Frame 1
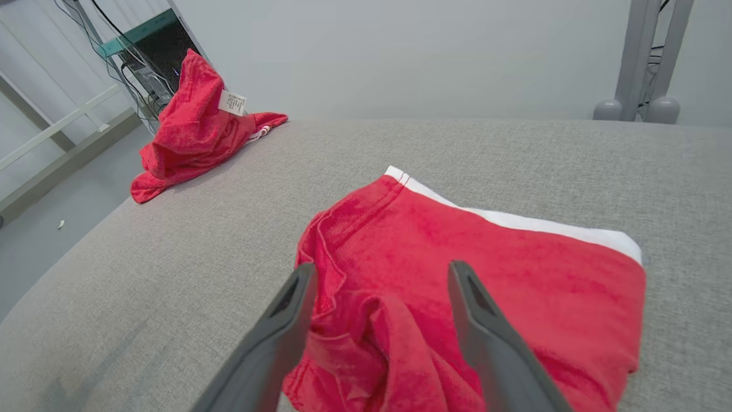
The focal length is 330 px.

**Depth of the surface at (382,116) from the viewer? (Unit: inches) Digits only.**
30.4

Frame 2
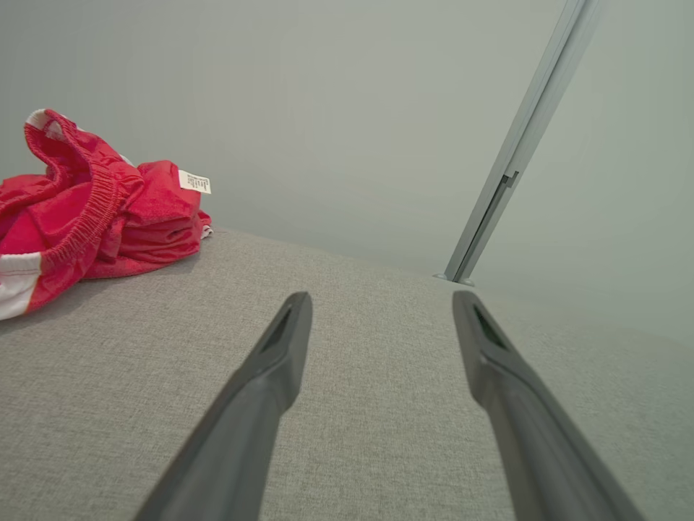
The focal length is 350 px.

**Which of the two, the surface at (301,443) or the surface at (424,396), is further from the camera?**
surface at (424,396)

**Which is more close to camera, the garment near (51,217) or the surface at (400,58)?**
garment near (51,217)

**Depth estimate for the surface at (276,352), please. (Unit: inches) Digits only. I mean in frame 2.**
3.3

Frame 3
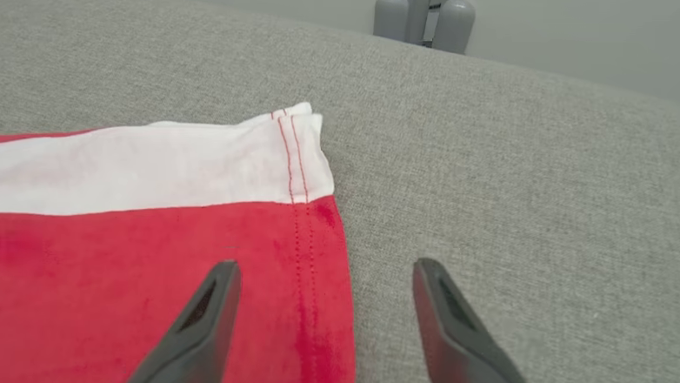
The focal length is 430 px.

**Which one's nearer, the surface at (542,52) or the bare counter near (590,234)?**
bare counter near (590,234)

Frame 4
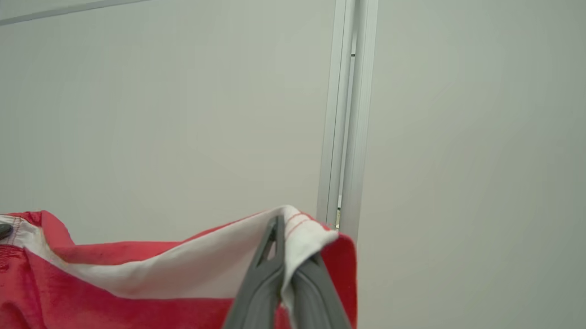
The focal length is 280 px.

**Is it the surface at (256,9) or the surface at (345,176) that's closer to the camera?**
surface at (345,176)

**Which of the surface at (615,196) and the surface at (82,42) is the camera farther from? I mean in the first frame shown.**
surface at (82,42)

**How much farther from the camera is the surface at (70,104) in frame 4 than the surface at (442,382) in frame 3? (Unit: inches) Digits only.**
22.7

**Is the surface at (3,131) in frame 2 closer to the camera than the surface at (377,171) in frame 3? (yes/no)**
no

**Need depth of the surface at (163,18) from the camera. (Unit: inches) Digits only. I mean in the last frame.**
25.4

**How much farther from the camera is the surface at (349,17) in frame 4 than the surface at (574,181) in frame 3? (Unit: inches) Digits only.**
13.8

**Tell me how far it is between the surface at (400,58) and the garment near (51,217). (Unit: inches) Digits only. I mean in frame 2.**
21.6

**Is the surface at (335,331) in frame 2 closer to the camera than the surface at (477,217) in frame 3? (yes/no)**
no

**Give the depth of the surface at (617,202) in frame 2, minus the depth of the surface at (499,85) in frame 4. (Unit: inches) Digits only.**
10.1

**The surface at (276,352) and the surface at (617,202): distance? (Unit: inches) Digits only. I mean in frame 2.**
34.2

